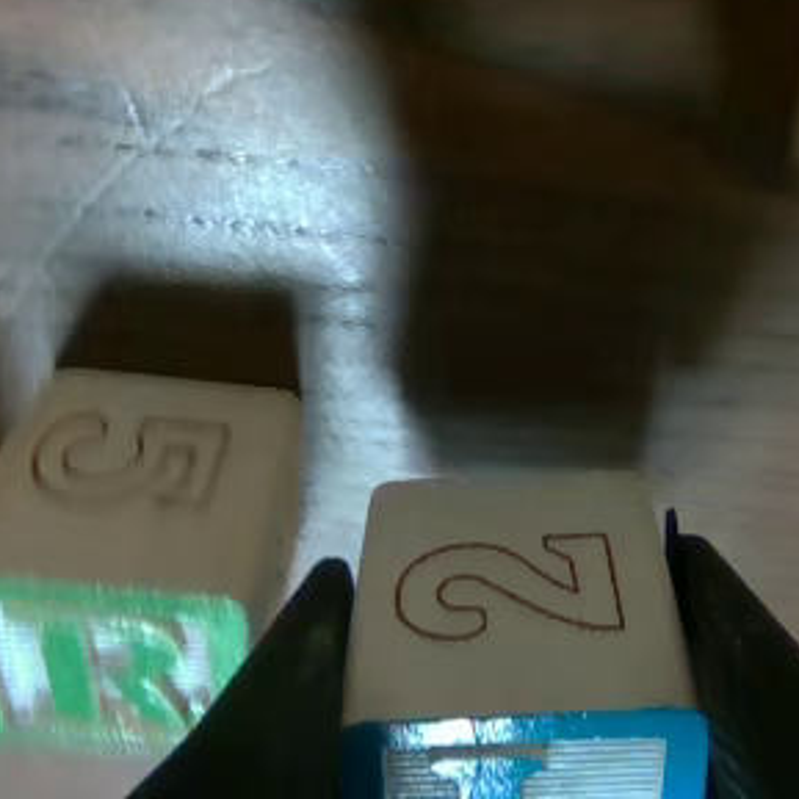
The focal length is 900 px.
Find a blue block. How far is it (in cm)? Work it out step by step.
Location: (617, 756)
Edges: (344, 753), (706, 753)
Size in pixels = 706 − 344 = 362 px
Real size ≈ 3.0 cm
Distance from the camera = focal length × real size / size in pixels = 900 × 3.0 / 362 = 7.5 cm
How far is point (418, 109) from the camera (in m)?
0.088
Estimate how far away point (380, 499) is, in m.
0.093
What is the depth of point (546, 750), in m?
0.073
